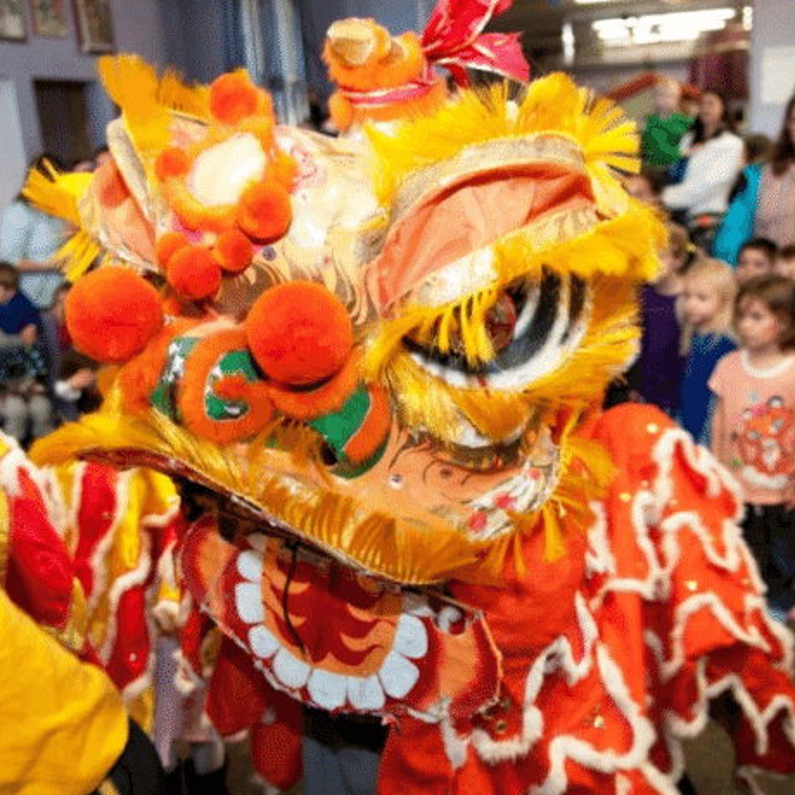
Prompt: Report the depth value at the girl in pink shirt at (768, 424). Answer in m.
Response: Approx. 4.26 m.

Prompt: Range to the point at (400, 693)? Answer in m.
Response: Approx. 2.66 m.

Prompt: Compute the depth of the point at (332, 586) in camera coordinates. Answer in m.
Response: Approx. 2.68 m.

Prompt: I'm checking: the point at (318, 469) further than 1 m from the camera? Reply YES or NO.
Response: YES.

Prompt: Tell me how far it is between the point at (318, 469) and the girl in pink shirt at (768, 424). Answer in m.
Response: Approx. 2.16 m.

